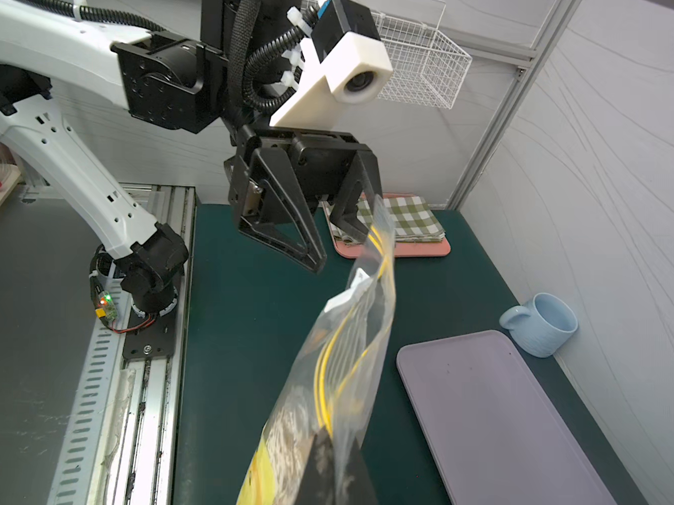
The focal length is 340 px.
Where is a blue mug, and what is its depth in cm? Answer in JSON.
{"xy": [543, 323], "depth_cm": 66.5}
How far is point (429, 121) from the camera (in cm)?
84.4
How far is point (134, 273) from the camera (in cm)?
48.1
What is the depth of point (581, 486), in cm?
55.4
